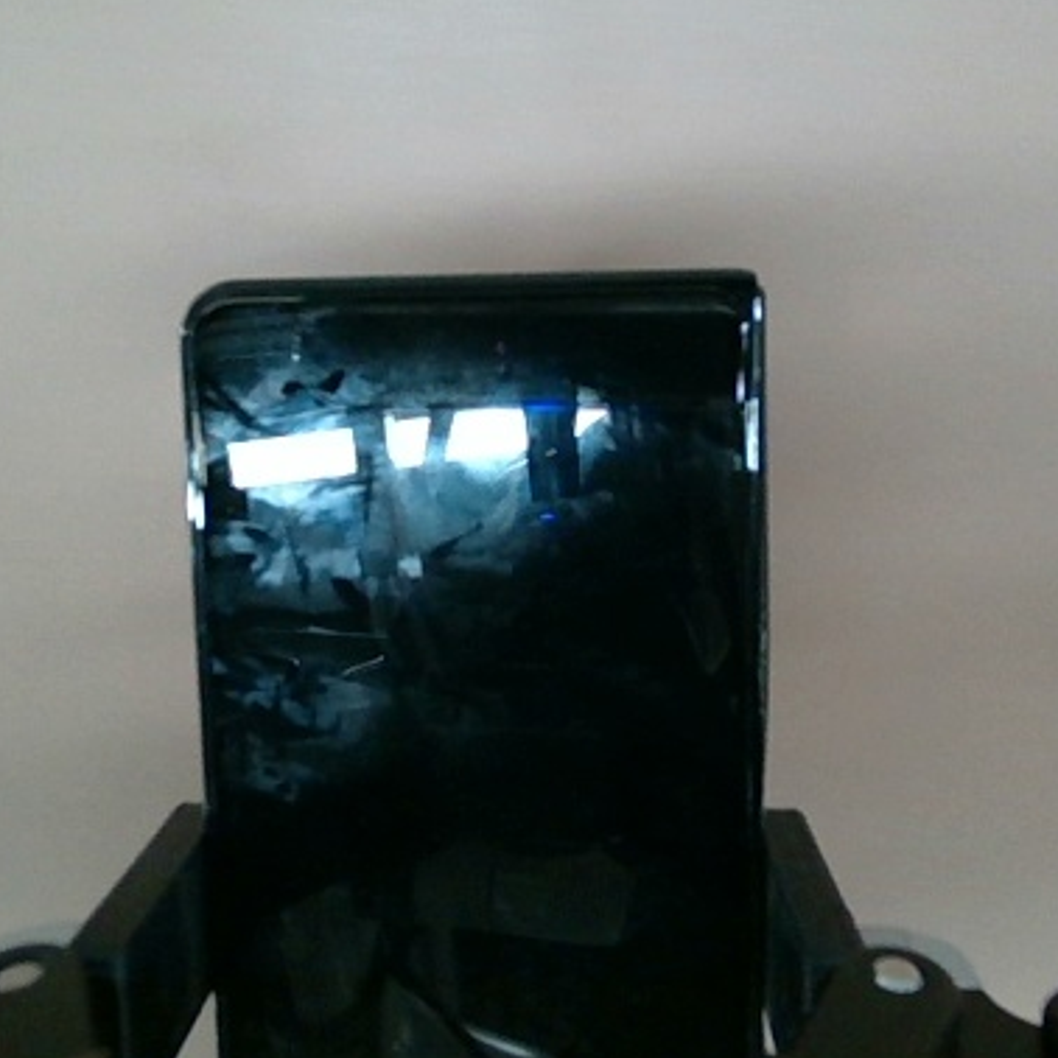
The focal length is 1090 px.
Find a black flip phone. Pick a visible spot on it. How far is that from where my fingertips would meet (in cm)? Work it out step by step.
Where the fingertips would meet: at (489, 847), depth ~ 16.4 cm
Black flip phone: at (477, 508), depth ~ 13.7 cm
Ahead = object depth - fingertip depth = 13.7 - 16.4 = -2.7 cm
Right of the fingertips ~ 0.0 cm
Down from the fingertips ~ -5.3 cm
Straight-line distance = sqrt(ahead**2 + right**2 + down**2) = sqrt((-2.7)**2 + 0.0**2 + (-5.3)**2) = 5.9 cm
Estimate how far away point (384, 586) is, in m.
0.139
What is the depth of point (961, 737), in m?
0.322
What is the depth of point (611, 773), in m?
0.138
